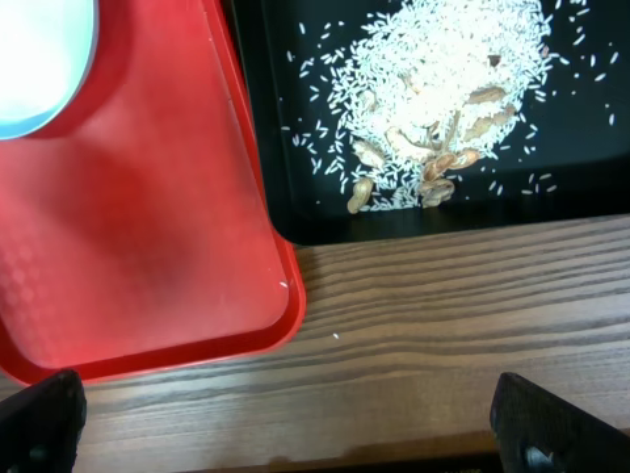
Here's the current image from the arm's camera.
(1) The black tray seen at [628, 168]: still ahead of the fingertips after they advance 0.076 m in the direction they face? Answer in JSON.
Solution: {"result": true}
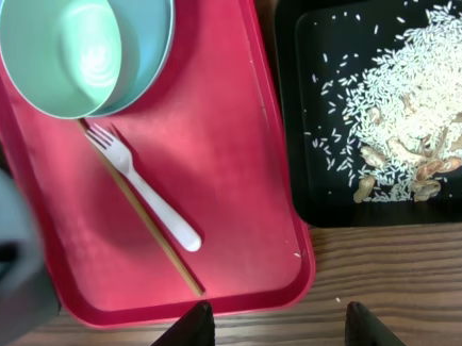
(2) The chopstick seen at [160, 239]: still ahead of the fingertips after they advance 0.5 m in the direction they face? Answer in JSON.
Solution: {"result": false}
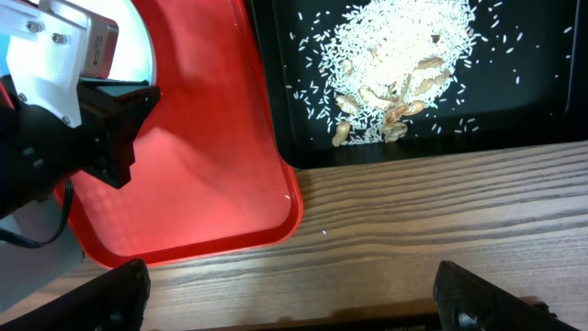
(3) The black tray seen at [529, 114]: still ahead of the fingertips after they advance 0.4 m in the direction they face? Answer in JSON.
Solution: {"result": false}
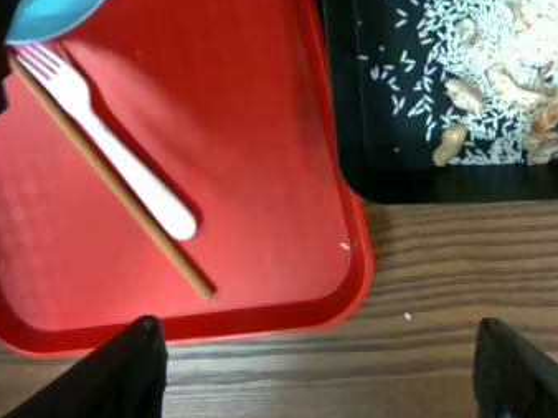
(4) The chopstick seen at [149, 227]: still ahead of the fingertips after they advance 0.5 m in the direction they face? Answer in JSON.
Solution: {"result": false}
